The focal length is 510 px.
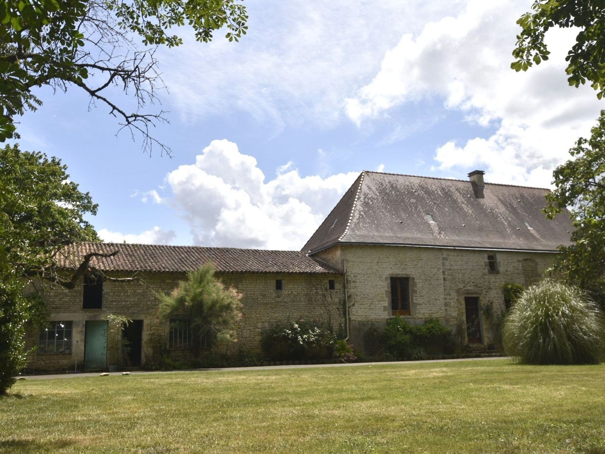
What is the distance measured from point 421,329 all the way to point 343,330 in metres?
3.19

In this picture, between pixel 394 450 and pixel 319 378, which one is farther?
pixel 319 378

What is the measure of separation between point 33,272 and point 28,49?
198 inches

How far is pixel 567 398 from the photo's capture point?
7.03m

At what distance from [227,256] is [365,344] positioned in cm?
651

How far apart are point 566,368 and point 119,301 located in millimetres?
13431

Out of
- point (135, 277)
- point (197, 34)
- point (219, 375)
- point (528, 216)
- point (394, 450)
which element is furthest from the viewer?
point (528, 216)

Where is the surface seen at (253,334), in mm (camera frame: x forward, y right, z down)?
(18735, -1807, 3980)

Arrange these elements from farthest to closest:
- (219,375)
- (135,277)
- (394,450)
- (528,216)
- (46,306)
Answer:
(528,216) > (46,306) > (219,375) > (135,277) > (394,450)

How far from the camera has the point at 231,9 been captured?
768 centimetres

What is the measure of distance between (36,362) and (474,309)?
1759 centimetres

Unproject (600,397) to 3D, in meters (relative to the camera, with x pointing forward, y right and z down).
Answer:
(7.06, 4.08, 2.34)

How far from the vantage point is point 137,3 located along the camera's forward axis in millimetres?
7743

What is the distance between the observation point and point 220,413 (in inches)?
246

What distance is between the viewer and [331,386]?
918 cm

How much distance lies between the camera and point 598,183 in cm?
1732

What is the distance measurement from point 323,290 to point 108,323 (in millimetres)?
8050

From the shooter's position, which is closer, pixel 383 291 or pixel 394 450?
pixel 394 450

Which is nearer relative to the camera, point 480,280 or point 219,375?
point 219,375

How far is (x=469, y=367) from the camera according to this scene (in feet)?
43.8

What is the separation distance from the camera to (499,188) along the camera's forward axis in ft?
91.5

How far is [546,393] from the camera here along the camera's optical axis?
753 centimetres

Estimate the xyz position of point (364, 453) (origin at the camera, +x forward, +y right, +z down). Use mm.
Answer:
(4161, 503, 1856)
